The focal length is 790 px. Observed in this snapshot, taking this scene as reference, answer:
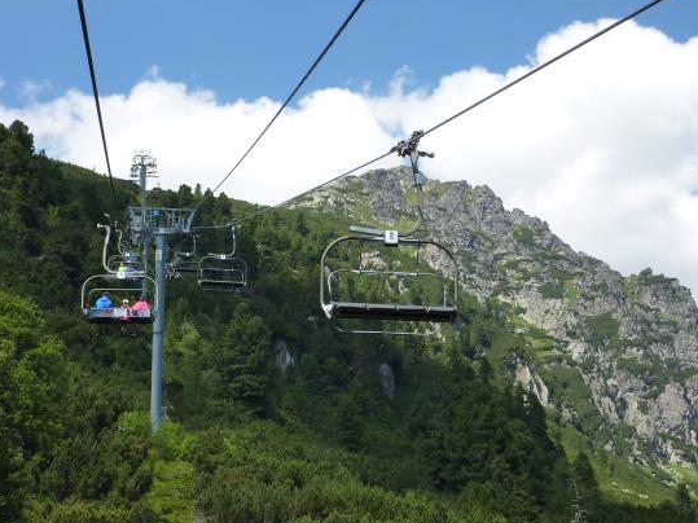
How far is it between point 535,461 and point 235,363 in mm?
24283

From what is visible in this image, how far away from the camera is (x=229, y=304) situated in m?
75.7

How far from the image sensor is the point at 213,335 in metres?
67.2

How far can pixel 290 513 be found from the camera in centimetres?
2549

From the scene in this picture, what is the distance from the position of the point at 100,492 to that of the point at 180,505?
2617 millimetres

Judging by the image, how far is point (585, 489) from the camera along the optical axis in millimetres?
61858

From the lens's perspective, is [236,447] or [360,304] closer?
[360,304]

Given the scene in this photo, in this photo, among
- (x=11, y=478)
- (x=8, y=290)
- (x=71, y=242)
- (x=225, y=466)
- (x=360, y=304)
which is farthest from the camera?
(x=71, y=242)

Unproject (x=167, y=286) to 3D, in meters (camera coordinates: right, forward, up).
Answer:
(-16.35, 71.38, -2.28)

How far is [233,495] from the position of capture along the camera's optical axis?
2552 cm

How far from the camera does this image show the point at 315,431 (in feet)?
202

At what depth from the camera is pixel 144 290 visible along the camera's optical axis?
25.0 metres

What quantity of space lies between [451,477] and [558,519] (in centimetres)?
1015

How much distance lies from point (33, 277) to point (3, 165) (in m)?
19.9

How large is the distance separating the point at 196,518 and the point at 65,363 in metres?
15.0

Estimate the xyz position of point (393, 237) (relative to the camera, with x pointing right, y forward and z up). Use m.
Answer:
(0.69, 12.37, 0.37)

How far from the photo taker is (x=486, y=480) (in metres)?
55.9

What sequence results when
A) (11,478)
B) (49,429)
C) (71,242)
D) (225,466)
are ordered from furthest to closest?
(71,242) > (225,466) > (49,429) > (11,478)

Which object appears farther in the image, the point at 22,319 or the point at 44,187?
the point at 44,187

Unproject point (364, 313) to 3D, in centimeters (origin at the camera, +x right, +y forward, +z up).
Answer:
(24, 1249, -83)

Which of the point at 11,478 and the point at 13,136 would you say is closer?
the point at 11,478

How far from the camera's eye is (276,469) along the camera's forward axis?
32839mm

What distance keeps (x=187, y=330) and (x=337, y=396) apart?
52.1ft
